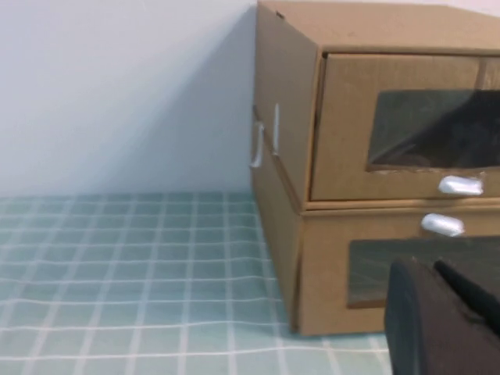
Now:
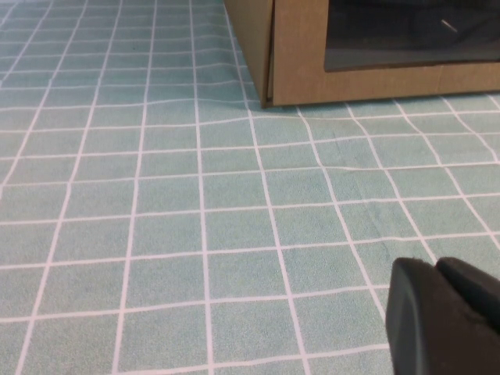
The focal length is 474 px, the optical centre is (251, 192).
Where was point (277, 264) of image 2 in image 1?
out of view
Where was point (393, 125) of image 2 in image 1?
hidden
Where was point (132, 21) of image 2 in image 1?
[174, 221]
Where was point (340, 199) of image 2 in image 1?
out of view
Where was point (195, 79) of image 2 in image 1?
[229, 294]
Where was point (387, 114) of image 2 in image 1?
hidden
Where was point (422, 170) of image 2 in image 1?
out of view
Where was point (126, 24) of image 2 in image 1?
[168, 225]
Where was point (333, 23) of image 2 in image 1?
[353, 271]
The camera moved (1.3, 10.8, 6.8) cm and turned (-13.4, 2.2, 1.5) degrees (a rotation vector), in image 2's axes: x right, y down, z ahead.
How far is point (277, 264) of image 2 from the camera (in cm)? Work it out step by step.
In image 1: out of view, so can't triangulate
Depth: about 29.8 cm
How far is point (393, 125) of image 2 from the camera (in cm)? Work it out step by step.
In image 1: hidden, so can't triangulate
Depth: about 42.8 cm
